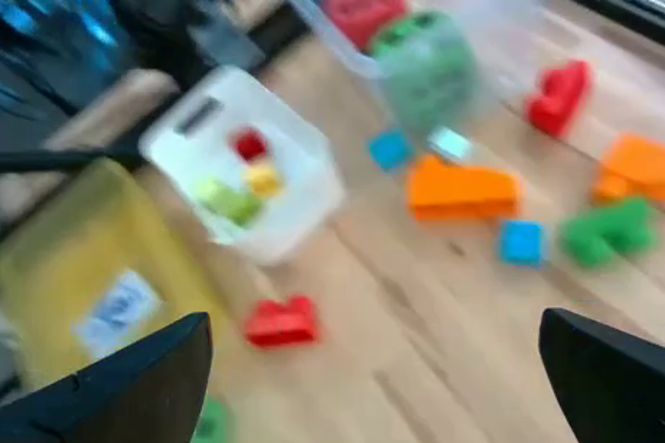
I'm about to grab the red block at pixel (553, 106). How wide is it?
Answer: Roughly 4.0 cm
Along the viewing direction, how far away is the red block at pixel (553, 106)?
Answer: Roughly 41.6 cm
